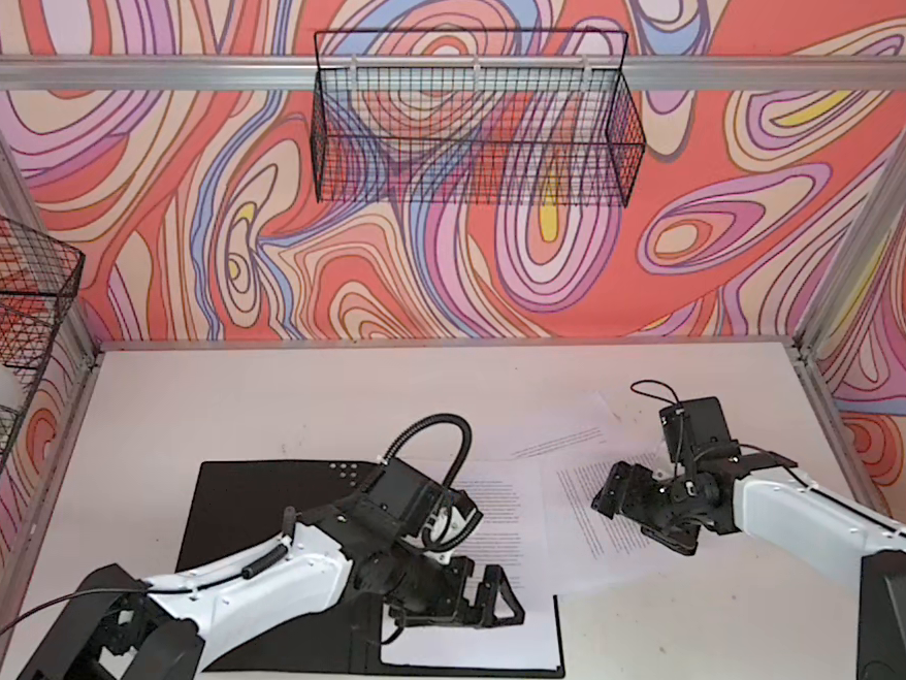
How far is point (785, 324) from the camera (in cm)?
128.0
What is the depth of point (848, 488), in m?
1.07
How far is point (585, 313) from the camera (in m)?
1.25
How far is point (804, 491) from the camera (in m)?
0.63
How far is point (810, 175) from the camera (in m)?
1.06
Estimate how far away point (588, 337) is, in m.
1.28
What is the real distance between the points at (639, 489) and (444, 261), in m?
0.49
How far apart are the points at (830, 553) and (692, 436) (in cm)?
22.4
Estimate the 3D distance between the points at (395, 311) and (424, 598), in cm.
59.8
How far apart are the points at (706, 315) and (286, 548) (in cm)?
93.4
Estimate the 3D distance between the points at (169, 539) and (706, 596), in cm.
69.7
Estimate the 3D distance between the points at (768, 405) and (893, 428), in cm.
16.9
